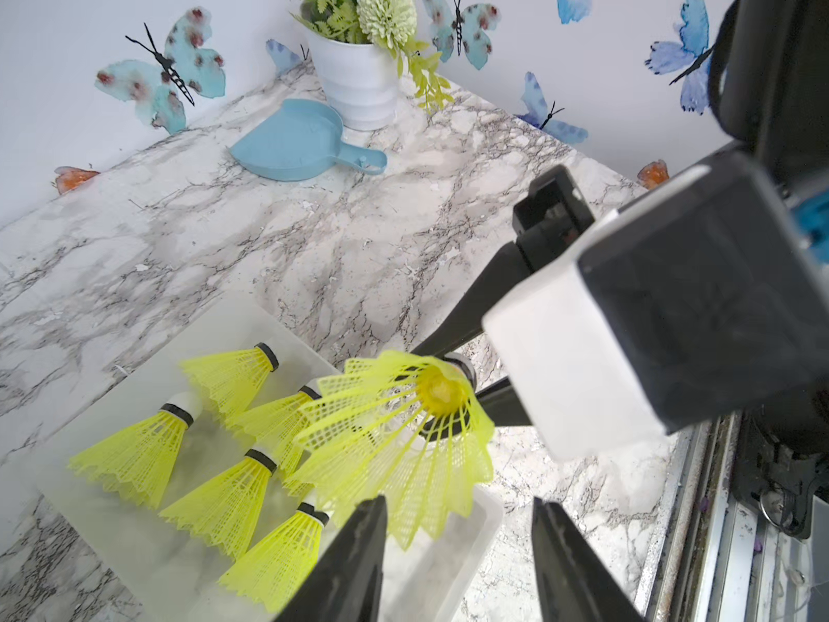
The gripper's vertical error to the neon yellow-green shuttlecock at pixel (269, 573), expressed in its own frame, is 0.157 metres down.
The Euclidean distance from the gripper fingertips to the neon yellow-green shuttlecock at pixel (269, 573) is 0.212 metres.
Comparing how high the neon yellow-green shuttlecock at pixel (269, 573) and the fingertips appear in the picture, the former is lower.
